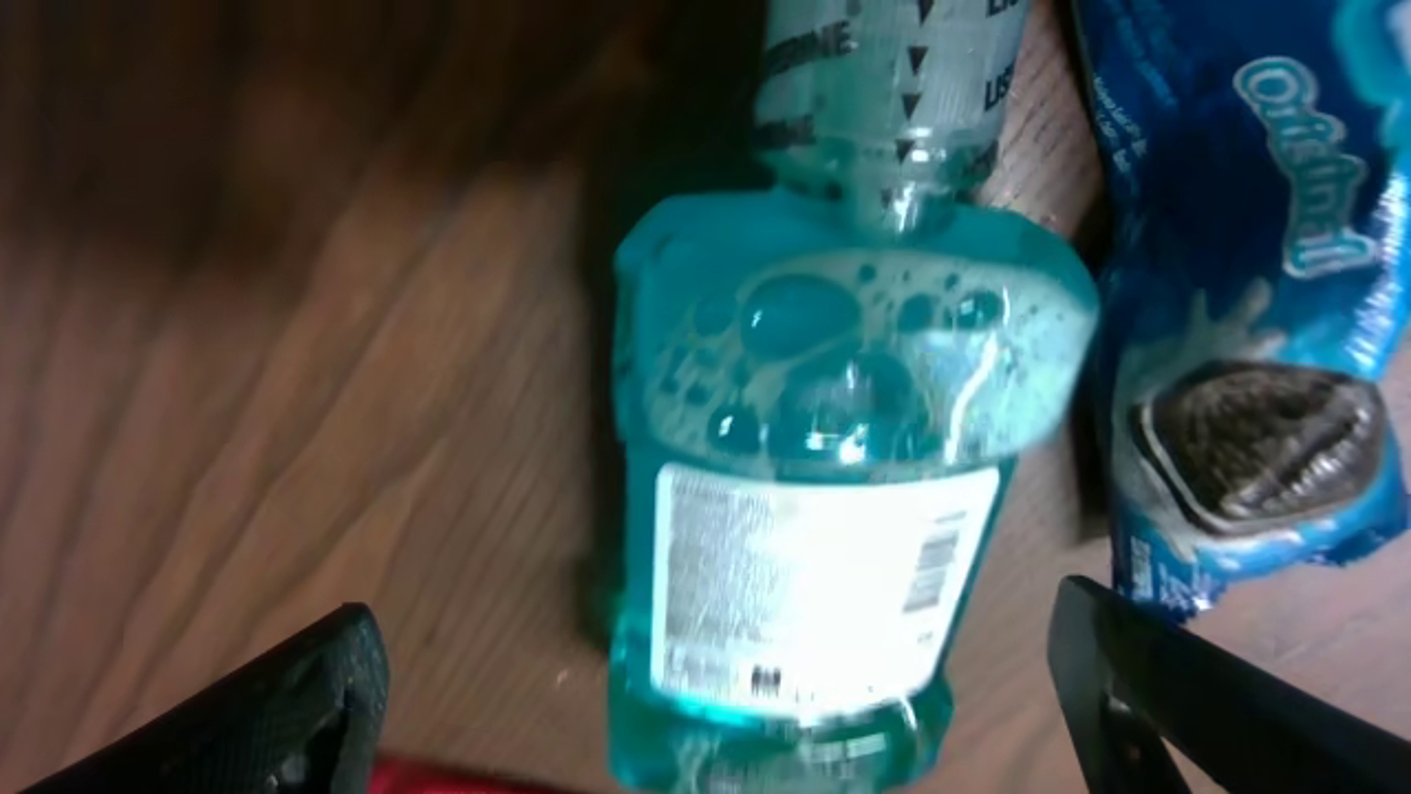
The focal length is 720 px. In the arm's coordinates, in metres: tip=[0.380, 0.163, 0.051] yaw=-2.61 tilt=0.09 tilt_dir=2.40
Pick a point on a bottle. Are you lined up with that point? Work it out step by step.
Bottle: pixel (816, 444)
Going straight down, the gripper lands at: (694, 526)
Error right in the image ≈ 0.018 m
Error up in the image ≈ 0.017 m
Image right, in the arm's axes = (cos(yaw), sin(yaw)) = (cos(-2.61), sin(-2.61)) = (-0.862, -0.507)
Image up, in the arm's axes = (-sin(yaw), cos(yaw)) = (0.507, -0.862)
Move = error right × image right + error up × image up = 0.018 × (-0.862, -0.507) + 0.017 × (0.507, -0.862) = (-0.007, -0.024) m
Target = tip + move = (0.380, 0.163) + (-0.007, -0.024) = (0.373, 0.139) m
Distance to move = √((-0.007)² + (-0.024)²) = 0.025 m
Lined up (within 0.02 m)? 0.025 ≥ 0.02, so no
